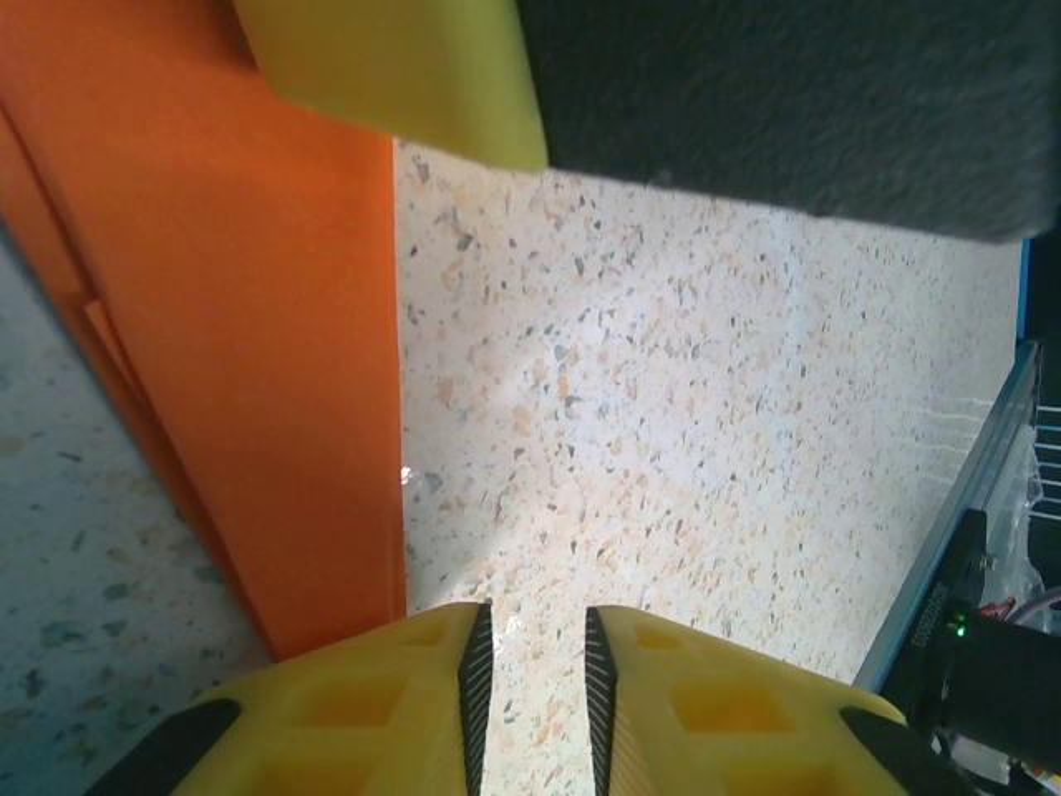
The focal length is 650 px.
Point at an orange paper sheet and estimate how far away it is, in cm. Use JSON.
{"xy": [201, 223], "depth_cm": 6.9}
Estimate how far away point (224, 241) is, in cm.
7.1
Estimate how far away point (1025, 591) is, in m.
0.576
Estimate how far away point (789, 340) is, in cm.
18.3
